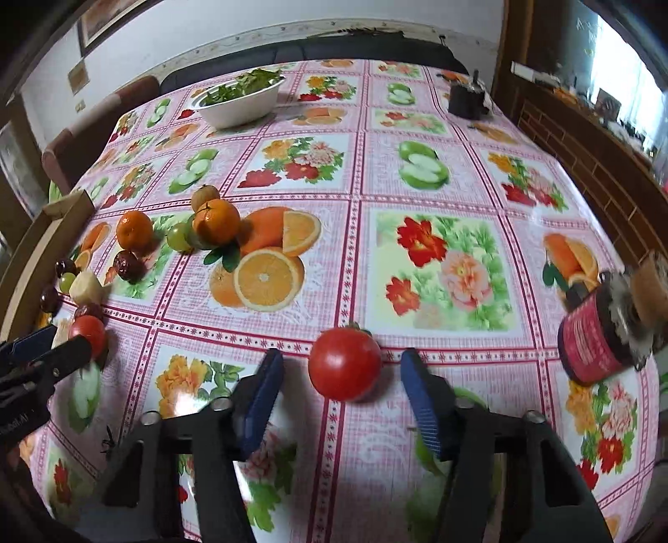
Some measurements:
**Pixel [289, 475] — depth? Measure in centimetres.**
9 centimetres

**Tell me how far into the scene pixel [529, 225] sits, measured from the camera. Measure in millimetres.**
174 millimetres

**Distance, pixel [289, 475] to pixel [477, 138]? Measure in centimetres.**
37 centimetres

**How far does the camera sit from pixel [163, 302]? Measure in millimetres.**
149 millimetres

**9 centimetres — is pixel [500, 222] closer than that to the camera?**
no

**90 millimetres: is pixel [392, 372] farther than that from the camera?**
yes

